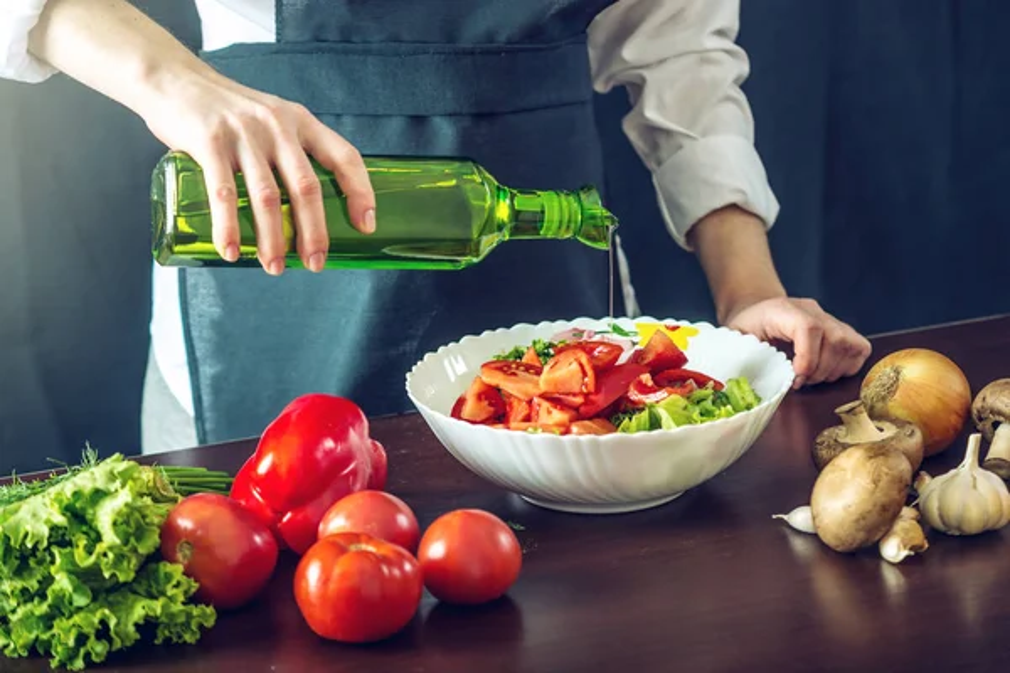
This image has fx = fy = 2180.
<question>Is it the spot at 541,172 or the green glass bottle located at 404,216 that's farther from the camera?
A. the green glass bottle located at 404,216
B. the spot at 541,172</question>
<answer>B</answer>
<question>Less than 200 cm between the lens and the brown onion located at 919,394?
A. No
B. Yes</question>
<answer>B</answer>
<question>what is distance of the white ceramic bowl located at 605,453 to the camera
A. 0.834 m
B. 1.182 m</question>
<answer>B</answer>
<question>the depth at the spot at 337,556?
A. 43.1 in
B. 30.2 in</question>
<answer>A</answer>
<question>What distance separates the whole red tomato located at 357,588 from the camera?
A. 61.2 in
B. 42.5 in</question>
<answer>B</answer>
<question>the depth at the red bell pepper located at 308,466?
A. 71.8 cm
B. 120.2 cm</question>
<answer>B</answer>
